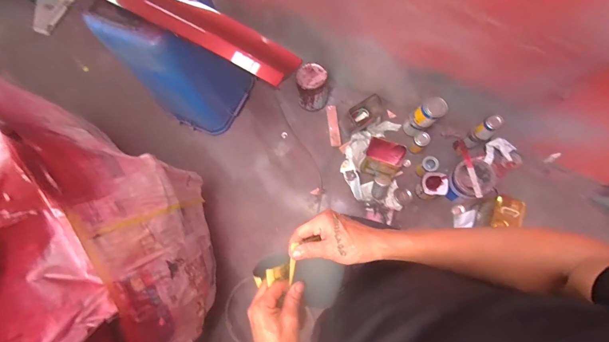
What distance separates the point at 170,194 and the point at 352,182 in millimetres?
843

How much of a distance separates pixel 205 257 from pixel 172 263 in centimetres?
23.3

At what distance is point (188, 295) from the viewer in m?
0.851

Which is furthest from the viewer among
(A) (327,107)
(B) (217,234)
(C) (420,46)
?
(A) (327,107)

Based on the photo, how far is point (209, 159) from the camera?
1.450 metres

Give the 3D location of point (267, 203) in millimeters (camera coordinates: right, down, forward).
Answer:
(-185, 161, 1424)

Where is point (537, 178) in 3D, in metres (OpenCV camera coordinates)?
(1.119, 0.037, 1.364)

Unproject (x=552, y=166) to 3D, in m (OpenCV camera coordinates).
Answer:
(1.135, -0.021, 1.302)

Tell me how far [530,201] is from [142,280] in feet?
5.565

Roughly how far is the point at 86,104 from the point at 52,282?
38.85 inches

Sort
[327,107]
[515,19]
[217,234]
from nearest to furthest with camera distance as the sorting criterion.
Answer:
[515,19] < [217,234] < [327,107]

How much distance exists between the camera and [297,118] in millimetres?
1545

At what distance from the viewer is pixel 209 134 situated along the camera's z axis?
4.879 feet

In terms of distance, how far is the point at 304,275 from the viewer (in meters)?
0.467

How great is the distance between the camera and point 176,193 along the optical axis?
0.974 meters

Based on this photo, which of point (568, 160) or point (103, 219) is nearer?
point (103, 219)

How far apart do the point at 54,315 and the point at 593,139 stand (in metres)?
1.804

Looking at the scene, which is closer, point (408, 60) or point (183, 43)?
point (183, 43)

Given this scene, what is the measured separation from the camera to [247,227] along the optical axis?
139.0 cm

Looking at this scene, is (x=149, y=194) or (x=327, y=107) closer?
(x=149, y=194)

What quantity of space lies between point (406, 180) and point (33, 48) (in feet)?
6.833

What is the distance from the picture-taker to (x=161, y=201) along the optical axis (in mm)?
897

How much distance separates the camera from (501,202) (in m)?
1.142
